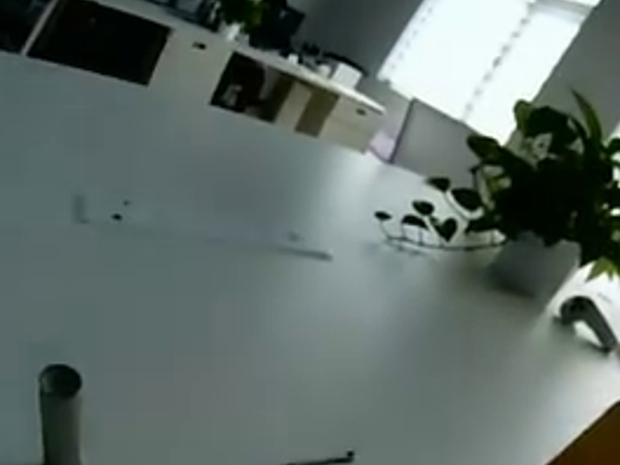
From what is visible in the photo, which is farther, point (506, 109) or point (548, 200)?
point (506, 109)

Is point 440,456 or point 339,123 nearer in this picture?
point 440,456

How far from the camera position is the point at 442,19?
3.84 metres

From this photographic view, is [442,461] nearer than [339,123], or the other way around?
[442,461]

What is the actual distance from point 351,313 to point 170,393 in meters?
0.23

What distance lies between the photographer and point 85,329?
30.7 cm

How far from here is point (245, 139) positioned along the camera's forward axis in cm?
90.9

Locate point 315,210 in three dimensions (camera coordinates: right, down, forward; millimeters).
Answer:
(8, -31, 716)

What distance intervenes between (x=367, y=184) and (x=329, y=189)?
0.18 m

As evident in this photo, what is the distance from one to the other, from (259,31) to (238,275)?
341.6 cm

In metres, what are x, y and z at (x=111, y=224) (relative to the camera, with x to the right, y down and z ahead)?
(-0.190, -0.014, 0.442)

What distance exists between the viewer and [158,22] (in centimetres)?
262.3

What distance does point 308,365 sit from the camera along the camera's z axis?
0.37 meters

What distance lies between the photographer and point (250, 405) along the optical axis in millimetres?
307

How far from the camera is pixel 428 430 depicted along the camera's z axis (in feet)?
1.14

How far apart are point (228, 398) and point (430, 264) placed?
0.48 meters

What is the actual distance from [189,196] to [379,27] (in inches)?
173.93

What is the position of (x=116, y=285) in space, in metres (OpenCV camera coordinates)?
(-0.154, 0.033, 0.365)

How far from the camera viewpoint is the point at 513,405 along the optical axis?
428mm

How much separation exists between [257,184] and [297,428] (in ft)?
1.49

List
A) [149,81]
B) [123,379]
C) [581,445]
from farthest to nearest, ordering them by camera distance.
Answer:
[149,81] > [123,379] > [581,445]

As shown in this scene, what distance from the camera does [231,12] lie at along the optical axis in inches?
119.37

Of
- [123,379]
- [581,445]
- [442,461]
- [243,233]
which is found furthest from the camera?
[243,233]
